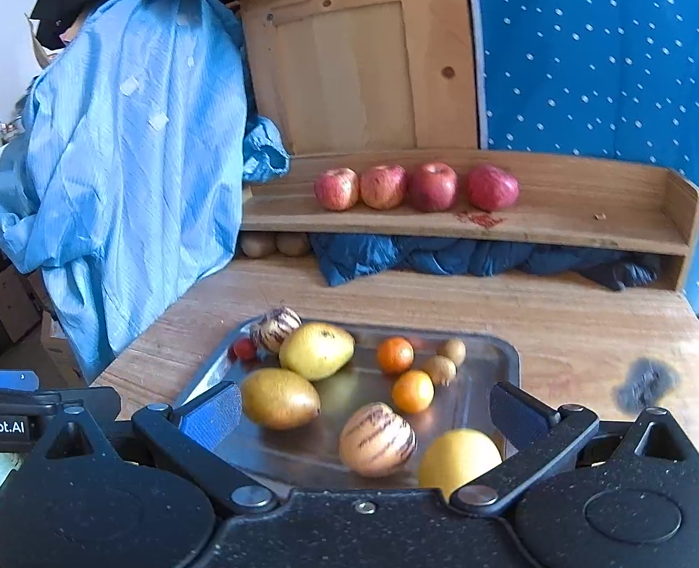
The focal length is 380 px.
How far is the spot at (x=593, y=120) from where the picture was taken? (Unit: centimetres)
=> Roughly 40.0 centimetres.
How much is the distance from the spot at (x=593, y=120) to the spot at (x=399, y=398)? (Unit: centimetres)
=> Approximately 42.9 centimetres.
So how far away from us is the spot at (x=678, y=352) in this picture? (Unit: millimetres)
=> 285 millimetres, roughly.
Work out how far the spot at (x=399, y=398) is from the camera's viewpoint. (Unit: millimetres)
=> Estimated at 299 millimetres.
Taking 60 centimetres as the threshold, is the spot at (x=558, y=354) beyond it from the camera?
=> No
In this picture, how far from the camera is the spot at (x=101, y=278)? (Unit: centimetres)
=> It's 43.0 centimetres away.
